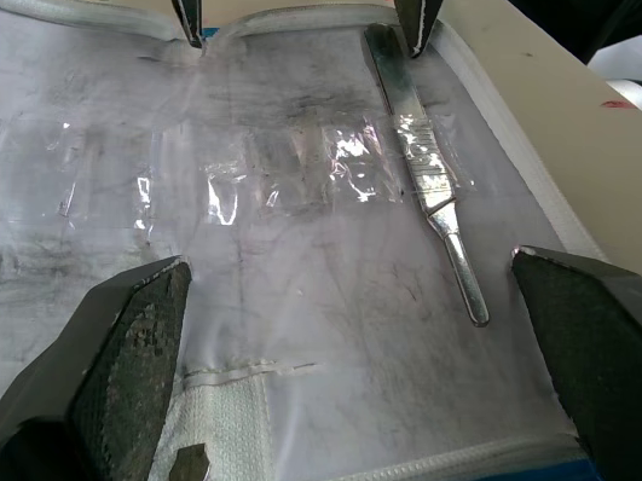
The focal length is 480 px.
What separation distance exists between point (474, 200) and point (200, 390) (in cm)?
7.6

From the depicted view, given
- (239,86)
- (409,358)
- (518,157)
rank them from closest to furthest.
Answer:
1. (409,358)
2. (518,157)
3. (239,86)

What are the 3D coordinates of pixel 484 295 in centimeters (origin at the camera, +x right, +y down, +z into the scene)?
(3.4, 1.1, 10.1)

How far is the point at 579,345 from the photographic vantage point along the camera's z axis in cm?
7.7

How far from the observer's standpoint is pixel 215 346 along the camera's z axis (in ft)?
0.310

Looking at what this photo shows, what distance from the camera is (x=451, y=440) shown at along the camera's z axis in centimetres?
8.3

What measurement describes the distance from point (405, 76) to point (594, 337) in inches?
3.96

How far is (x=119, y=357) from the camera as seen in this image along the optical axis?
0.213 ft

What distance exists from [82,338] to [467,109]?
0.386 ft

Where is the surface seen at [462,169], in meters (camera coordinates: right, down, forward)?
(0.037, -0.018, 0.123)

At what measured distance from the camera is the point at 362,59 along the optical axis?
15.3 cm

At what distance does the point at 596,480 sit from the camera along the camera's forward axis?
3.18 inches

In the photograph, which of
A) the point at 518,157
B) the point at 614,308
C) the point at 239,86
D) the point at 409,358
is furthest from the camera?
the point at 239,86

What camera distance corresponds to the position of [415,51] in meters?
0.153

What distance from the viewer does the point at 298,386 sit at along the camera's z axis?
9.0cm

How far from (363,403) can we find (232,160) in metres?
0.070

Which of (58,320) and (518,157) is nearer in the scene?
(58,320)

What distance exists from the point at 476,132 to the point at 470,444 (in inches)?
3.28

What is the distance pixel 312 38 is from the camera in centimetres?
16.0

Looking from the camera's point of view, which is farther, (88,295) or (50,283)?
(50,283)

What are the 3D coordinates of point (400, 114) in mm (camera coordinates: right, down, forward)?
(23, -37, 137)

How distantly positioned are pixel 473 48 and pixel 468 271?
103 millimetres

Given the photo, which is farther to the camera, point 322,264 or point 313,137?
point 313,137
